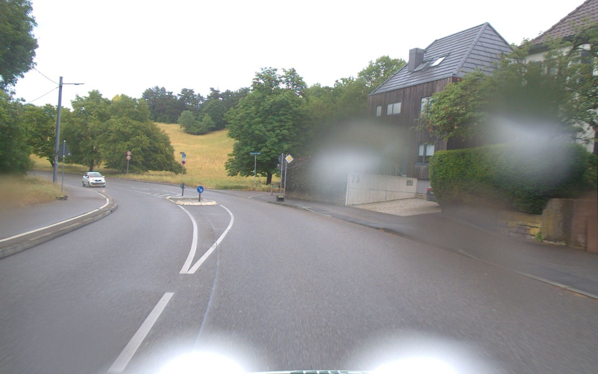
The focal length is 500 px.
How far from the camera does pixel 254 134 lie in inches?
2252

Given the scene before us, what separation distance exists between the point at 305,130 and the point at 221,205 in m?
28.2

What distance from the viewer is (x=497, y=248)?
11878mm

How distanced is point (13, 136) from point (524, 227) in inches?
1227

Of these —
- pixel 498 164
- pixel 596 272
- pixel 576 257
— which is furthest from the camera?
pixel 498 164

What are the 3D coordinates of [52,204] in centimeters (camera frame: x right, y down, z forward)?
(-1167, 90, 2336)

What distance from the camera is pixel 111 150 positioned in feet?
248

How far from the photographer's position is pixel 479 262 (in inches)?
406

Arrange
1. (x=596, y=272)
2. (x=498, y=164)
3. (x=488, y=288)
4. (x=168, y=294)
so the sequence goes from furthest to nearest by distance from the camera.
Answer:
(x=498, y=164) → (x=596, y=272) → (x=488, y=288) → (x=168, y=294)

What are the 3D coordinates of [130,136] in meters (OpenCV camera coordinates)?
(-26.35, -6.84, 76.21)

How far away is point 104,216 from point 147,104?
64269 millimetres

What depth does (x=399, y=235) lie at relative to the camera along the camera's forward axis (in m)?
15.3

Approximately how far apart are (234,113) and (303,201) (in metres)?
28.0

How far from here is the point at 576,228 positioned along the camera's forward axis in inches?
475

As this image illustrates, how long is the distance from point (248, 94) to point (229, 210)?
3342 cm

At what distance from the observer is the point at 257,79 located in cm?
5976

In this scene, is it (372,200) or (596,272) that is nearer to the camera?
(596,272)

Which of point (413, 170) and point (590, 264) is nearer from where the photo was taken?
point (590, 264)

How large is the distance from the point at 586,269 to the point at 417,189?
23952 mm

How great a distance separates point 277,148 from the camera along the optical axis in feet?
178

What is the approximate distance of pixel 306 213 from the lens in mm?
24562

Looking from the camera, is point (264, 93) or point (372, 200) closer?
point (372, 200)

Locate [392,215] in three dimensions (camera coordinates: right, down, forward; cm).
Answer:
(416, 141, 2352)
